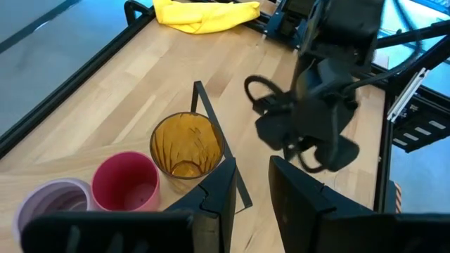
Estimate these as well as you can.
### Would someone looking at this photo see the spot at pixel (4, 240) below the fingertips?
Yes.

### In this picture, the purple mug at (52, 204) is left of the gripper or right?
Left, as far as I can tell.

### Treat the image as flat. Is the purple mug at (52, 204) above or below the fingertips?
The purple mug at (52, 204) appears below the fingertips in the image.

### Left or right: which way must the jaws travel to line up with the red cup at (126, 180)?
That's left.

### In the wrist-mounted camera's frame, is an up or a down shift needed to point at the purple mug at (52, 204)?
In the picture, down.

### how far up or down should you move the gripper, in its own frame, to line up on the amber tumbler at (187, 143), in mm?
The gripper should go 91 mm down.

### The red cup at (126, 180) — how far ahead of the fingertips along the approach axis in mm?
Around 192 mm forward.

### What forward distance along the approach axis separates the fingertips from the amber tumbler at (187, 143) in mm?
Roughly 236 mm ahead of the tips.

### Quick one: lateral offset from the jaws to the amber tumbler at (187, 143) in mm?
Just about 74 mm to the left.

